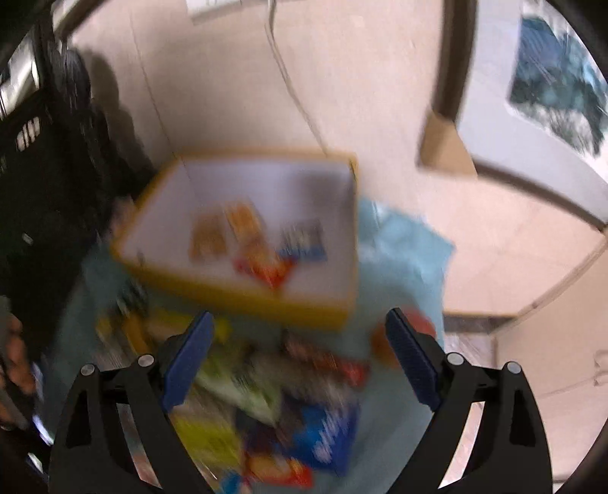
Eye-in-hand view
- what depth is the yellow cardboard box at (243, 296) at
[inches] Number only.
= 9.1
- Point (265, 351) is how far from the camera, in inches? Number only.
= 10.3
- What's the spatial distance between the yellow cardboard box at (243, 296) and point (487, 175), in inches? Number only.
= 15.2
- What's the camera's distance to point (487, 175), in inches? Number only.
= 10.5
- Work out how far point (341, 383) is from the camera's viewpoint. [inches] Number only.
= 9.3
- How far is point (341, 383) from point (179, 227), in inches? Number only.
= 14.7
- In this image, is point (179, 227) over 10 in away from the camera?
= Yes
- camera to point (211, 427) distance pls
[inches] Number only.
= 7.4
